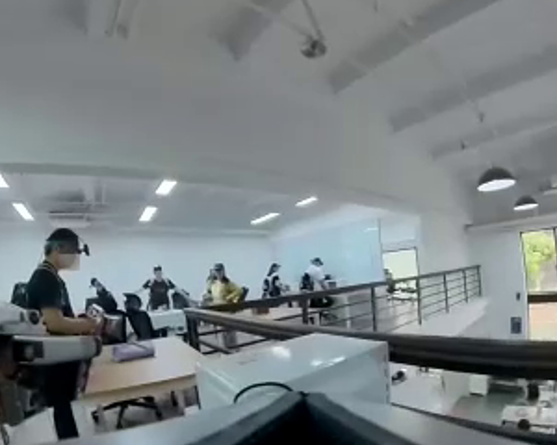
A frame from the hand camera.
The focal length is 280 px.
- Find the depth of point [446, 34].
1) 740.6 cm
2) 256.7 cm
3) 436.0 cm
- 2
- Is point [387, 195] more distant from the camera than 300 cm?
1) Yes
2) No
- 1
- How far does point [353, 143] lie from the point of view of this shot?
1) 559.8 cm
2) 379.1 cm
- 2
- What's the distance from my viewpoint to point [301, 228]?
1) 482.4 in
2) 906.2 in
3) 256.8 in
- 3
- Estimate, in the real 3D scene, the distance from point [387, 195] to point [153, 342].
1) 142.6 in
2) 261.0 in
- 1
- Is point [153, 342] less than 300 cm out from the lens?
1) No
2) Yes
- 2
